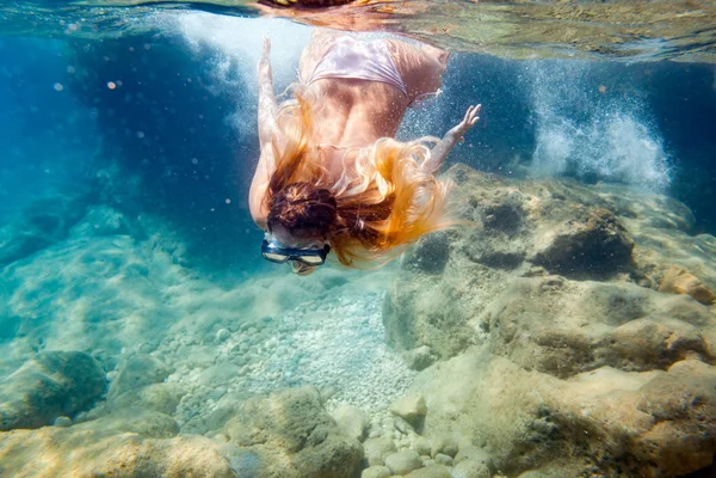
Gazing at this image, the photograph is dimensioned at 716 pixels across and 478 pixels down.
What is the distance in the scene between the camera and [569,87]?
21.0m

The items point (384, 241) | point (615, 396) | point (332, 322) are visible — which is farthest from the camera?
point (332, 322)

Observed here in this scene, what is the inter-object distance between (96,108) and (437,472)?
66.1 feet

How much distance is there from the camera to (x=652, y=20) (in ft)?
27.1

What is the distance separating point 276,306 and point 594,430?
7818 millimetres

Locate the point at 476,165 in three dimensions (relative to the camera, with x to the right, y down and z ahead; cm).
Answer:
(506, -313, 1585)

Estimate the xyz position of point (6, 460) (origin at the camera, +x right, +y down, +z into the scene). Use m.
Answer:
(-3.33, 2.10, 3.52)

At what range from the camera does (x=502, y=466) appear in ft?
12.1

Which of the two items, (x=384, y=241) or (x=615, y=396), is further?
(x=615, y=396)

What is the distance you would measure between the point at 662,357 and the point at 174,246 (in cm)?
1426

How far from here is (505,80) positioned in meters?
18.2

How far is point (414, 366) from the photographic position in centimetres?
629

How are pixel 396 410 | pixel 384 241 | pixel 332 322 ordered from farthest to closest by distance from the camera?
pixel 332 322, pixel 396 410, pixel 384 241

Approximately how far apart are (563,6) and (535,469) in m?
7.90

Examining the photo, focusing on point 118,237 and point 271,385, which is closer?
point 271,385

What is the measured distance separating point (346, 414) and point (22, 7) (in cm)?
1716

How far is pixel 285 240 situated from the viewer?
2361mm

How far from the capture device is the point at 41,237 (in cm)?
1653

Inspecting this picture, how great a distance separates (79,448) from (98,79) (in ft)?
59.7

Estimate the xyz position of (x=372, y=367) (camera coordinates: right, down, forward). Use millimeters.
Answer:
(264, 2274, 6598)

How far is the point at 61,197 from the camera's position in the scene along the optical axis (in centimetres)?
1839

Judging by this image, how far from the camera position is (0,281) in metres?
13.9

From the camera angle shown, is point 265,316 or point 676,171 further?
point 676,171
